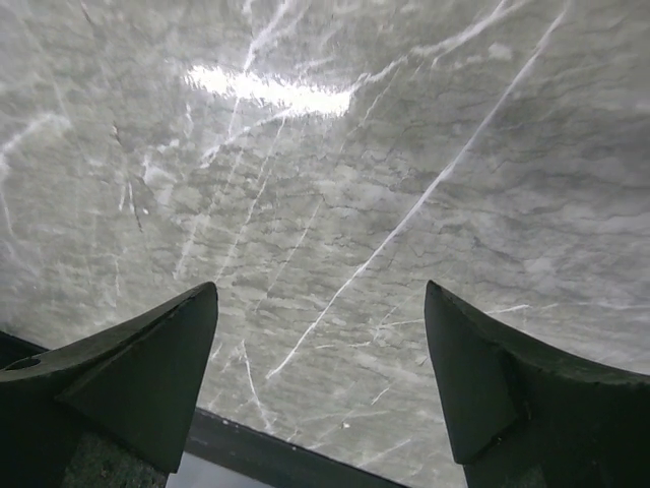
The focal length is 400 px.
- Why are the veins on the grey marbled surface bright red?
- The veins aren't bright red; they are mostly white or pale, with some thin darker lines.
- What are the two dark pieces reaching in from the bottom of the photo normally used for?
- Gripping and holding objects
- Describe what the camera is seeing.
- The view is mostly a grey, marble-patterned surface with pale streaks and a bright reflection near the top. Two dark gripper fingers reach in from the lower corners, and a dark band runs along the bottom left edge of the surface. Nothing is held between the fingers.
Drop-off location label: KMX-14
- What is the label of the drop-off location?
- KMX-14
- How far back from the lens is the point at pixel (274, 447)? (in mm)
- 423 mm
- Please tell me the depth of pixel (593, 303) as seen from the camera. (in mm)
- 206 mm
